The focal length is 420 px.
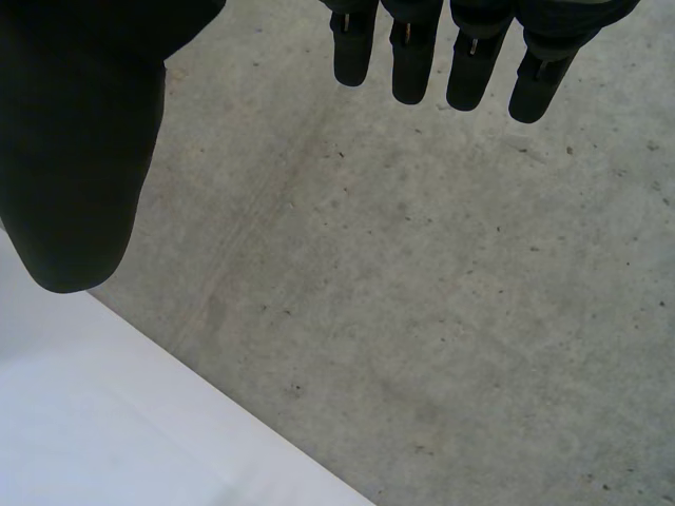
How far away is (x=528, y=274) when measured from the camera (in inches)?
23.58

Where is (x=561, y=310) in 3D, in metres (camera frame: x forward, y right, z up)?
(0.588, 0.324, -0.087)

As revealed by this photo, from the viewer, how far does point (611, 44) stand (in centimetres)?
59.9

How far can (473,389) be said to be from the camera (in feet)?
1.976

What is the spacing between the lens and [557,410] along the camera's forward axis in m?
0.580

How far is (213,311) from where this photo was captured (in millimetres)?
682

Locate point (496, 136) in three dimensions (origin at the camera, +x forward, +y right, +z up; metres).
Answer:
(0.620, 0.243, 0.170)

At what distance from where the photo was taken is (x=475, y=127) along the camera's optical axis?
2.056ft

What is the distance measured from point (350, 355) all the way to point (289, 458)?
0.560ft

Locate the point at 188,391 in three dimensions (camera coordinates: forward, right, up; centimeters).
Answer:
(61.1, -21.5, -21.0)

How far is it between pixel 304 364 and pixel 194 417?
0.576 feet

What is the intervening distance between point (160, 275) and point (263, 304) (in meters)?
0.189

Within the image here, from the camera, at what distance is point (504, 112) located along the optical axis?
62.0cm

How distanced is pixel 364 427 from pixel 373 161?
40.8cm

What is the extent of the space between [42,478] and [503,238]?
59.8 cm

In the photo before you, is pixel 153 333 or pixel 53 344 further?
pixel 153 333

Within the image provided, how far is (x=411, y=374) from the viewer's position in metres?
0.619

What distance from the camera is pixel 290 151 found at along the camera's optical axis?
2.221 ft

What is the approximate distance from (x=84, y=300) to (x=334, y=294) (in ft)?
1.372

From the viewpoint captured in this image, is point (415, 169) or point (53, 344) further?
point (415, 169)
